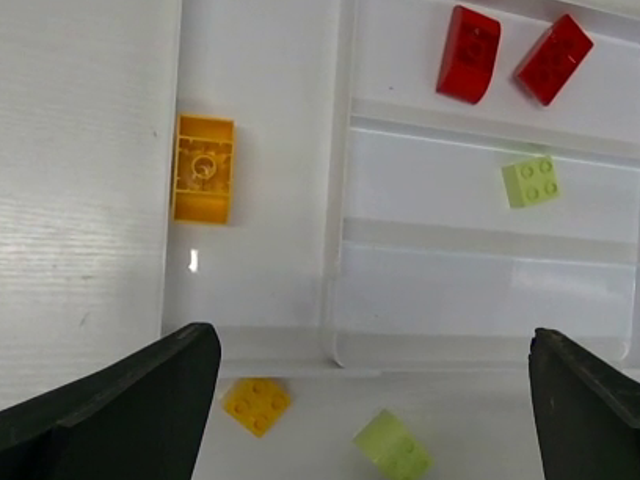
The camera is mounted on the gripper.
gripper goes 20 centimeters forward, fingertips past the orange lego at column 256, row 402?
(A) No
(B) Yes
Answer: B
Does the hand show up to the right of the orange lego at column 256, row 402 in the frame?
(A) Yes
(B) No
Answer: A
